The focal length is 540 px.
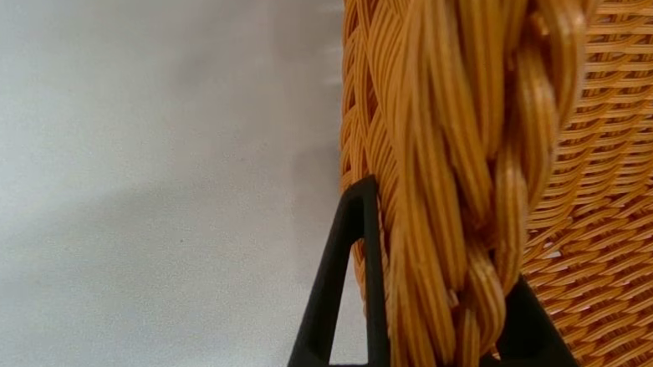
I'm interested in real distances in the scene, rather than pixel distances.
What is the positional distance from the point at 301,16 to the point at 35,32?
6.4 centimetres

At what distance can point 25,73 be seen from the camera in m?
0.130

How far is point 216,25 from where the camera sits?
0.468 feet

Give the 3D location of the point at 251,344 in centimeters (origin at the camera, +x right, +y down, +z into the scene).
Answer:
(-2.6, 5.7, 19.0)

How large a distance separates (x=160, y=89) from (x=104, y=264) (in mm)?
52

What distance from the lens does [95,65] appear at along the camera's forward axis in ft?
0.442

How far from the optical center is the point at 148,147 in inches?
5.79

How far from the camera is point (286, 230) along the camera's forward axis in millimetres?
176

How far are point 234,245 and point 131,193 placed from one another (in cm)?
3.5

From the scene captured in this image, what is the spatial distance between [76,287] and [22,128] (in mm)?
46

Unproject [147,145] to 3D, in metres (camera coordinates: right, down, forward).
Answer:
(-0.047, -0.010, 0.147)

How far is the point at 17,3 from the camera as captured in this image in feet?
0.409

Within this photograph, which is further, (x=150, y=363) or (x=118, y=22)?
(x=150, y=363)

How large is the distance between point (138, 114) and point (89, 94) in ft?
0.040

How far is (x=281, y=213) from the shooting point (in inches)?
6.83

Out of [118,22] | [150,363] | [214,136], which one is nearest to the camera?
[118,22]

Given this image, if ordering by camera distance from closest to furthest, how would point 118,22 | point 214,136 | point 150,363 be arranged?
point 118,22 → point 214,136 → point 150,363

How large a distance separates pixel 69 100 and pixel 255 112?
0.046 meters

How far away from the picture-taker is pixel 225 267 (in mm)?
172

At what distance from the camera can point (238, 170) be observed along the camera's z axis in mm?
161

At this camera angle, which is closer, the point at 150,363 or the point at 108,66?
the point at 108,66

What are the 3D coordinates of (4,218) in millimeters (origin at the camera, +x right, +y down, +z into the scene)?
(-79, 9, 140)
